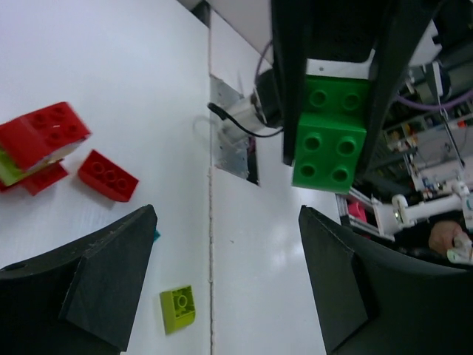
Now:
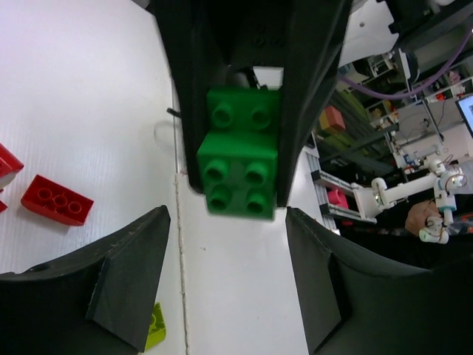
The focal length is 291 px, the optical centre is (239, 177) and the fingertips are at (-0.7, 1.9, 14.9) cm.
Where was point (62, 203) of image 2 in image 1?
[112, 179]
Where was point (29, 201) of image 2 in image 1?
[85, 172]
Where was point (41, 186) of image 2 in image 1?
[95, 160]
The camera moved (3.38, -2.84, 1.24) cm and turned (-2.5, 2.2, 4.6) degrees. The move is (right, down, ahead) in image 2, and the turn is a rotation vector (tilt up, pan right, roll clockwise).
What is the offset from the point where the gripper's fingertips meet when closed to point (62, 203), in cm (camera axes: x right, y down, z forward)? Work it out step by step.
Same point in image 1: (112, 179)
Lens distortion: small
Without the rotation = (112, 179) rotated by (2.5, -2.2, -4.6) degrees = (99, 177)
Disparity in x = 99 − 62 = 37 px
Pixels from centre = 99 − 239 = -140 px
Depth = (focal length × move right − pixels from centre × move ahead) / disparity = (291 × 3.38 − (-140) × 1.24) / 37 = (983.58 − (-173.6)) / 37 = 1157.18 / 37 = 31.3 cm
Right of the camera ≈ -19.2 cm
Down from the camera ≈ 2.8 cm
Offset = (right, down, depth) − fingertips = (-19.2, 2.8, 31.3) − (-0.7, 1.9, 14.9) = (-18.5, 0.9, 16.4) cm
Between the fingers? no
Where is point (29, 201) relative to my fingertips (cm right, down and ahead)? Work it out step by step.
Same point in image 1: (85, 172)
Lens distortion: small
Without the rotation = (85, 172) rotated by (2.5, -2.2, -4.6) degrees = (70, 172)
Disparity in x = 70 − 29 = 41 px
Pixels from centre = 70 − 239 = -169 px
Depth = (focal length × move right − pixels from centre × move ahead) / disparity = (291 × 3.38 − (-169) × 1.24) / 41 = (983.58 − (-209.56)) / 41 = 1193.14 / 41 = 29.1 cm
Right of the camera ≈ -21.3 cm
Down from the camera ≈ 2.4 cm
Offset = (right, down, depth) − fingertips = (-21.3, 2.4, 29.1) − (-0.7, 1.9, 14.9) = (-20.6, 0.5, 14.2) cm
Between the fingers? no
